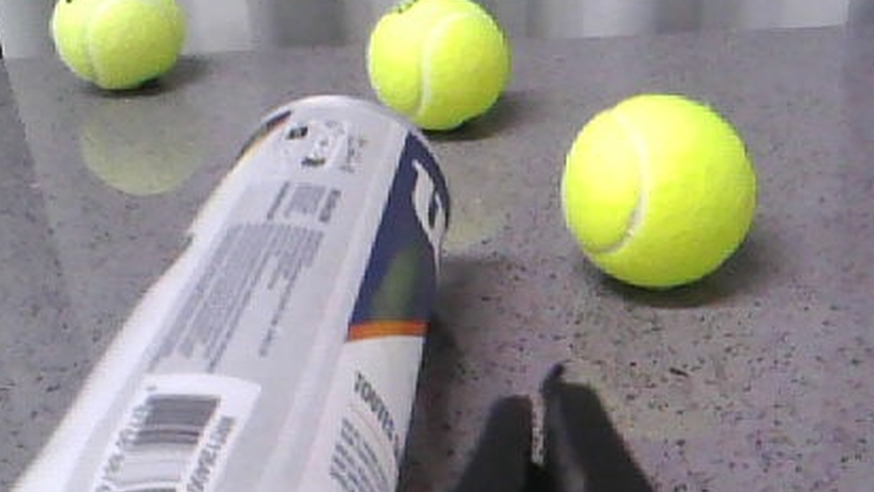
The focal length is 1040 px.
**Question:** For my lab report, what is the width of the tennis ball at pixel (656, 181)?
(1) 30 millimetres
(2) 63 millimetres
**Answer:** (2)

**Question:** What depth would a depth sensor at the camera report for the tennis ball at pixel (656, 181)?
(1) 174 millimetres
(2) 333 millimetres
(3) 90 millimetres
**Answer:** (2)

